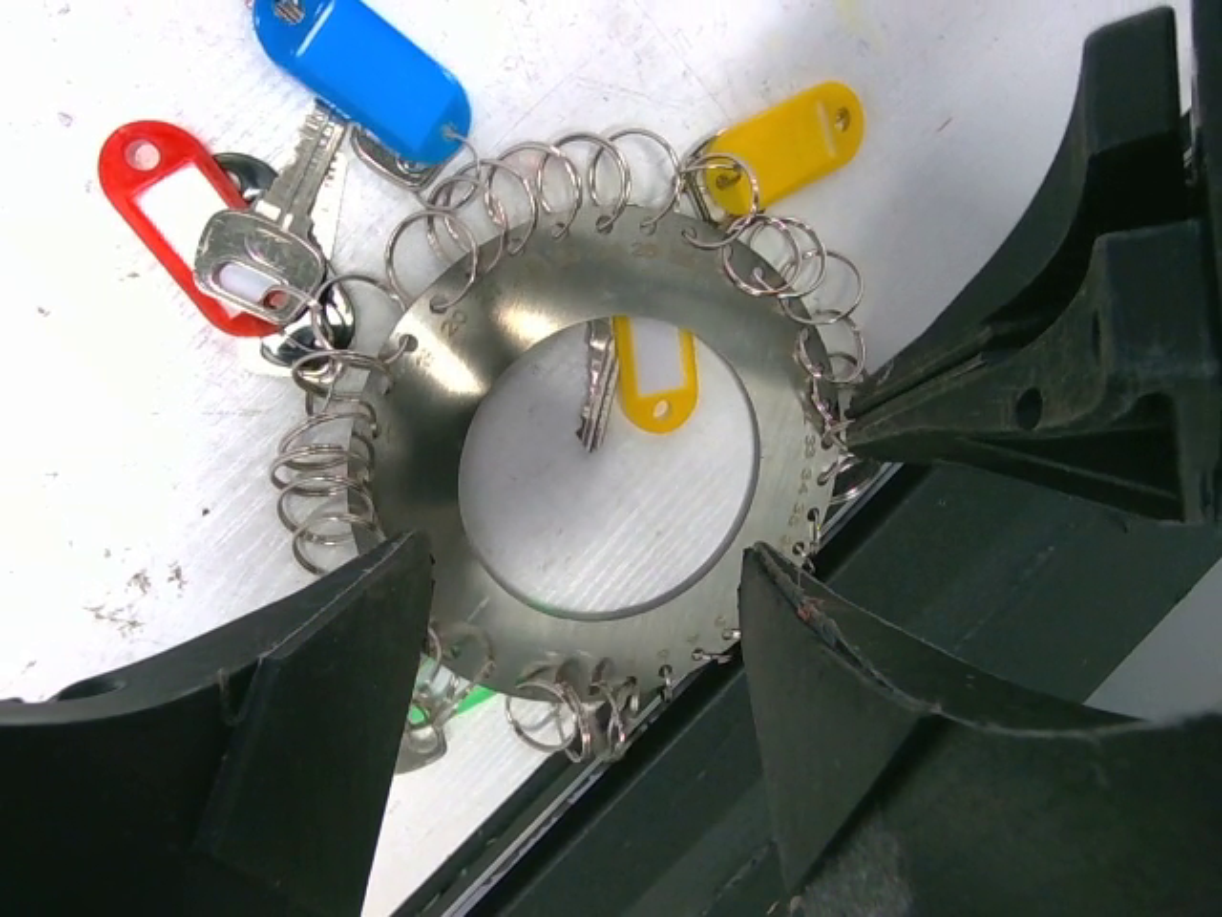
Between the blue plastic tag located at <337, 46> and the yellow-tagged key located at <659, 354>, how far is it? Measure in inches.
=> 4.0 inches
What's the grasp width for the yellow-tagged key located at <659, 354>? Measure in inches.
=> It's about 0.8 inches across.
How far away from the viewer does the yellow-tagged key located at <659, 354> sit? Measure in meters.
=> Approximately 0.198 meters.
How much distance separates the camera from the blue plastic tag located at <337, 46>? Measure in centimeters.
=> Roughly 15.4 centimeters.
